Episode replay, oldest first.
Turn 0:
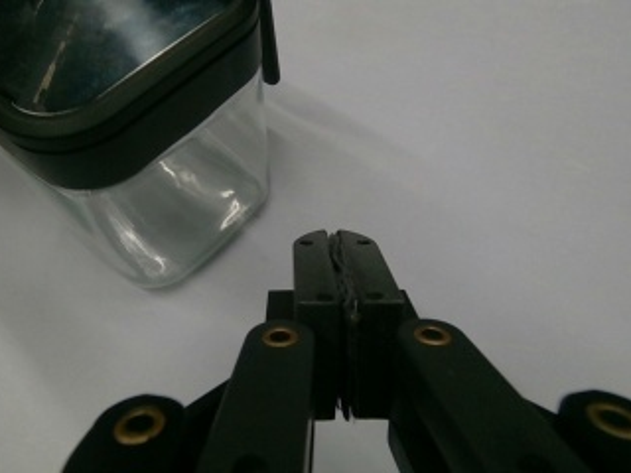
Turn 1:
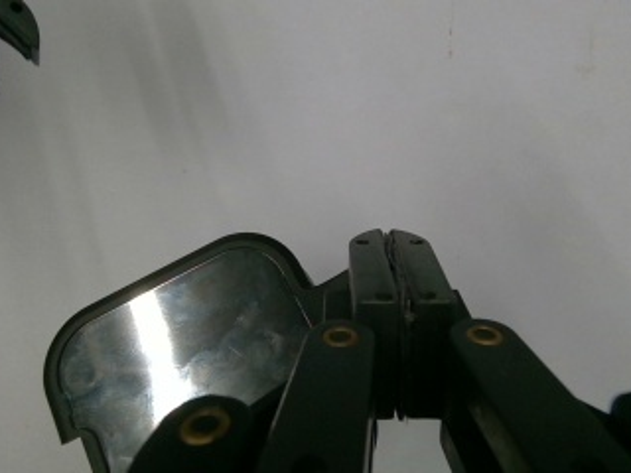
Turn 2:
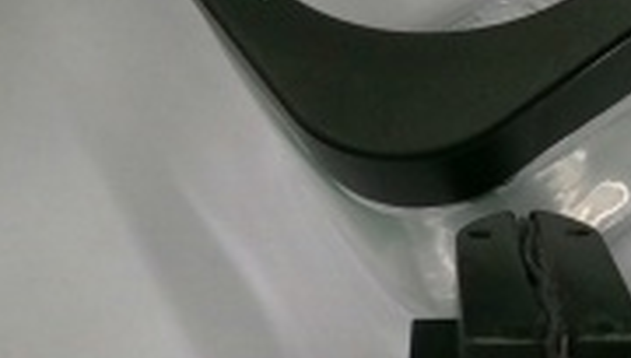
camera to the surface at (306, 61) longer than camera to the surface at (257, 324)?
No.
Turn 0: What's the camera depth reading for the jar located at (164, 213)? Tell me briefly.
Seen from the camera, the jar located at (164, 213) lies at a depth of 17.7 cm.
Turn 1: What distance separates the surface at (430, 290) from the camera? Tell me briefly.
In camera coordinates, the surface at (430, 290) has a depth of 8.0 cm.
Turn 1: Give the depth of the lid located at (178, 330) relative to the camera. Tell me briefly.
Seen from the camera, the lid located at (178, 330) lies at a depth of 12.2 cm.
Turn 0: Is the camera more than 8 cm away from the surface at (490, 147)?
Yes.
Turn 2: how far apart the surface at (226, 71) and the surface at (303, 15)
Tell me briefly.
The estimated distance from the surface at (303, 15) to the surface at (226, 71) is 10.4 cm.
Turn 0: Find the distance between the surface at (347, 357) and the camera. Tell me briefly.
Measured from the camera, the surface at (347, 357) is 8.1 cm away.
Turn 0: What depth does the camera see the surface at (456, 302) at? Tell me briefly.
The camera is separated from the surface at (456, 302) by 15.4 cm.
